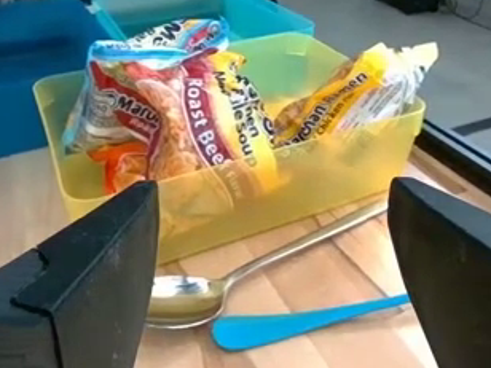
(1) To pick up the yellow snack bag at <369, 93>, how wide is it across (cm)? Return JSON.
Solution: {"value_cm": 4.3}
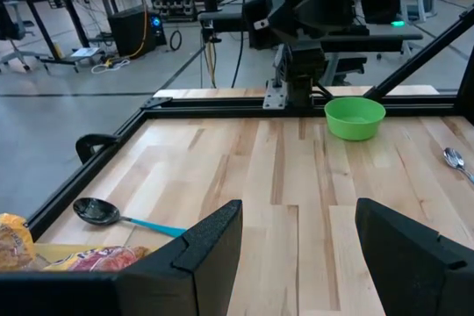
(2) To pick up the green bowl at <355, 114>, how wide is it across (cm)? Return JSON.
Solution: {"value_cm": 11.1}
